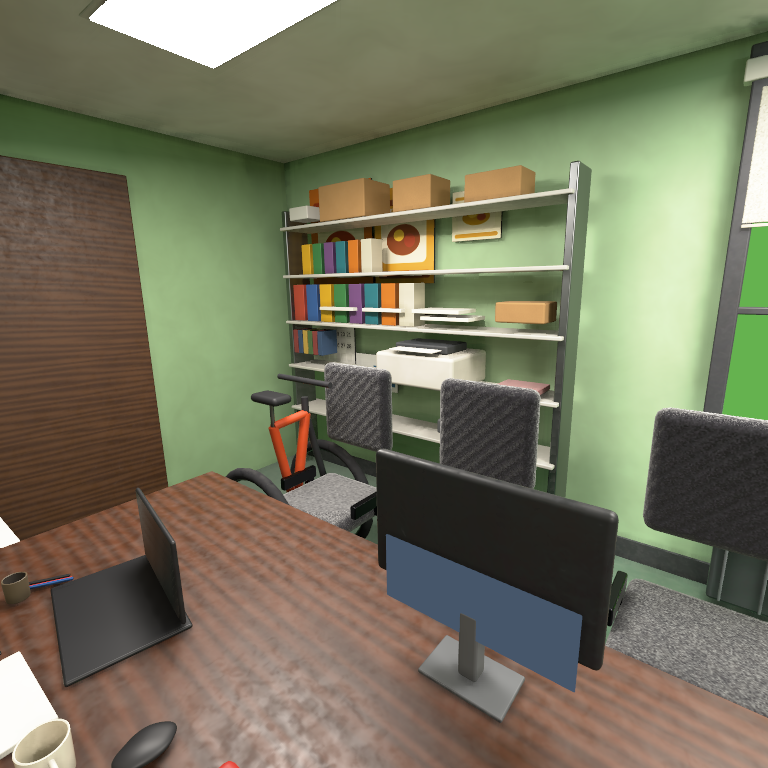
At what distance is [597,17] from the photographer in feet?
6.112

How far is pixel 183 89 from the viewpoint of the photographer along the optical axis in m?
2.476

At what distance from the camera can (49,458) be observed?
286.6cm

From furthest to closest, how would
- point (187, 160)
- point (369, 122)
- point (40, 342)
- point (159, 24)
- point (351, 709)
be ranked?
1. point (187, 160)
2. point (369, 122)
3. point (40, 342)
4. point (159, 24)
5. point (351, 709)

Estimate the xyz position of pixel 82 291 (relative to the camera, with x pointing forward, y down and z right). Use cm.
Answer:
(289.4, -60.3, -196.4)

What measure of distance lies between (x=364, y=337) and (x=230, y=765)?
3216 millimetres

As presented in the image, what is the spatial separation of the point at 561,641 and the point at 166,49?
2.692 m

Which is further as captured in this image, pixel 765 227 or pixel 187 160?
pixel 187 160

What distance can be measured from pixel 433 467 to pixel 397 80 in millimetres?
2306

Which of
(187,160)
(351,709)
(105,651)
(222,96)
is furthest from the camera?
(187,160)

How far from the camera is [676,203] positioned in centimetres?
230.9

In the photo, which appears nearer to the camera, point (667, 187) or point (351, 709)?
point (351, 709)

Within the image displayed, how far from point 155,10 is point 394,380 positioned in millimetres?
2166

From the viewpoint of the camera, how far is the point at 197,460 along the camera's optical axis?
12.202 feet

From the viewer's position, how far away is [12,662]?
3.709ft

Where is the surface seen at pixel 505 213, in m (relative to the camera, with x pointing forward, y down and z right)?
(2.868, -1.101, 0.784)

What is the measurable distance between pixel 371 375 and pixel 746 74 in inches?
85.30

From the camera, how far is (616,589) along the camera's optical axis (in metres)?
1.585

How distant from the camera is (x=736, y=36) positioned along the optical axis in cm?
203.0

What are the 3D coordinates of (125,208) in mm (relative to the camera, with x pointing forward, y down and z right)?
(3031, -1197, -1763)

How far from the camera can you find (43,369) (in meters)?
2.782

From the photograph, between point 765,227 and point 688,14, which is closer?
point 688,14

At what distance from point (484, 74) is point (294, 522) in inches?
96.29
